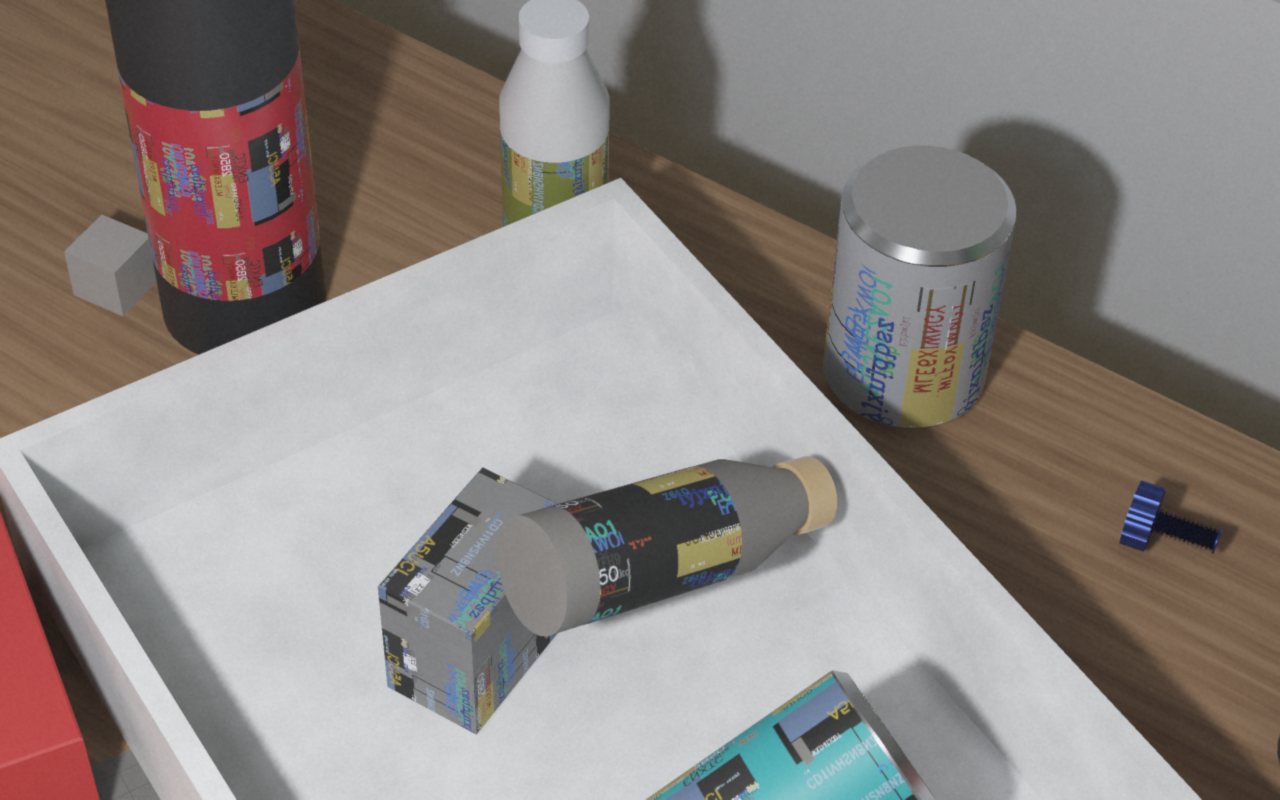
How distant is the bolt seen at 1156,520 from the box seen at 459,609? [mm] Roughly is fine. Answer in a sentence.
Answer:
The 3D distance between the box seen at 459,609 and the bolt seen at 1156,520 comes to 307 millimetres.
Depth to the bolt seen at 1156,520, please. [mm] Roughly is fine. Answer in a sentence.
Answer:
Along the camera's viewing axis, the bolt seen at 1156,520 is 1004 millimetres out.
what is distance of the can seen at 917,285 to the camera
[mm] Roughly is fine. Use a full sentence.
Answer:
The distance between the camera and the can seen at 917,285 comes out to 990 millimetres.
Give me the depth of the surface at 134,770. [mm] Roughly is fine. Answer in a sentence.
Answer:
The estimated depth of the surface at 134,770 from the camera is 931 millimetres.
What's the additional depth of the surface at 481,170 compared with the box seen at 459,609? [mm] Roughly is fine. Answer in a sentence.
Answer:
Taking the box seen at 459,609 as the reference, the surface at 481,170 is farther away by 272 millimetres.
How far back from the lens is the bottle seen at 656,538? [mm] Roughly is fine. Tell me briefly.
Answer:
The bottle seen at 656,538 sits 892 millimetres from the camera.
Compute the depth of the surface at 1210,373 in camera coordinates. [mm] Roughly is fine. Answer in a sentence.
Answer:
The surface at 1210,373 has a depth from the camera of 1244 millimetres.
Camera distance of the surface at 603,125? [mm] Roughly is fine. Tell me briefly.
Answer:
The surface at 603,125 is at a depth of 1043 millimetres.
